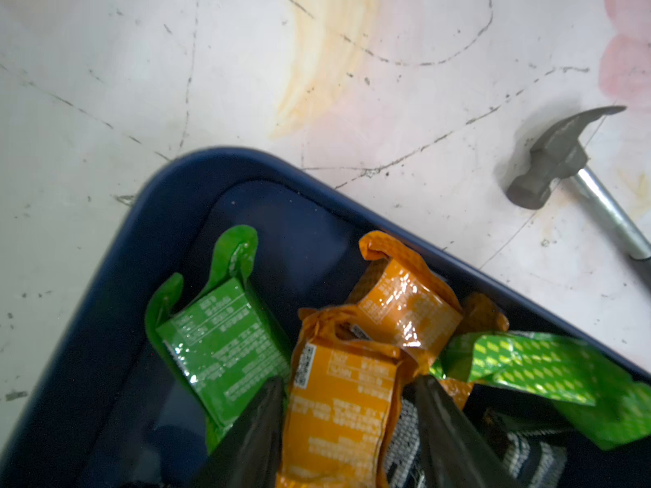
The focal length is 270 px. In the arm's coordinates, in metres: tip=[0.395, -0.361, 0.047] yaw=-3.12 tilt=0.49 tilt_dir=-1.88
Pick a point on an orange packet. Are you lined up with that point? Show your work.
Orange packet: pixel (336, 413)
Spot straight below the gripper: (350, 392)
Error right in the image ≈ -0.006 m
Error up in the image ≈ 0.001 m
Image right, in the arm's axes = (cos(yaw), sin(yaw)) = (cos(-3.12), sin(-3.12)) = (-1.000, -0.022)
Image up, in the arm's axes = (-sin(yaw), cos(yaw)) = (0.022, -1.000)
Move = error right × image right + error up × image up = -0.006 × (-1.000, -0.022) + 0.001 × (0.022, -1.000) = (0.006, -0.001) m
New position = tip + move = (0.395, -0.361) + (0.006, -0.001) = (0.401, -0.362) m
Distance to move = √(0.006² + (-0.001)²) = 0.006 m
Lined up (within 0.02 m)? 0.006 < 0.02, so yes
